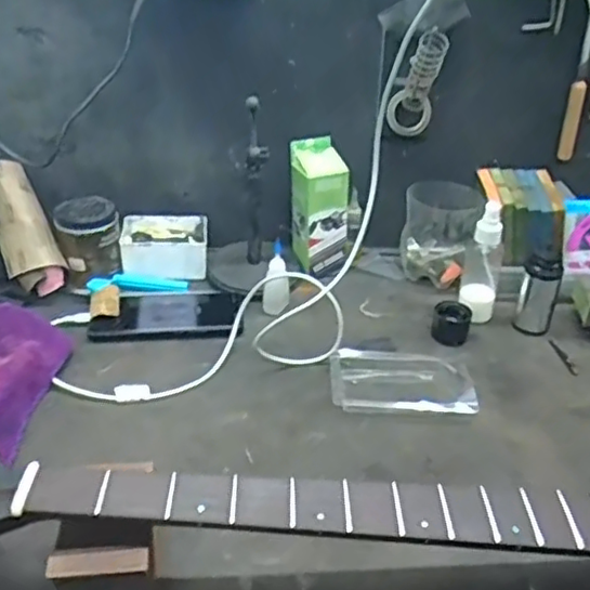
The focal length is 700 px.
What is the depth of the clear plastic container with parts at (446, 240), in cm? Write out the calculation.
Edge pixels: (441, 180), (441, 288)
Real span ~ 13.2 cm
Span in pixels = 288 - 180 = 108 px
Distance from the camera = focal length * real span / span in pixels = 700 * 13.2 / 108 = 85.6 cm
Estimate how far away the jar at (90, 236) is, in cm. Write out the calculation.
Edge pixels: (82, 196), (82, 287)
Real span ~ 10.7 cm
Span in pixels = 287 - 196 = 91 px
Distance from the camera = focal length * real span / span in pixels = 700 * 10.7 / 91 = 82.3 cm
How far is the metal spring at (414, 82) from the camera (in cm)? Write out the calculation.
Edge pixels: (445, 33), (397, 135)
Real span ~ 12.1 cm
Span in pixels = sqrt((445 - 397)**2 + (135 - 33)**2) = 113 px
Distance from the camera = focal length * real span / span in pixels = 700 * 12.1 / 113 = 75.0 cm
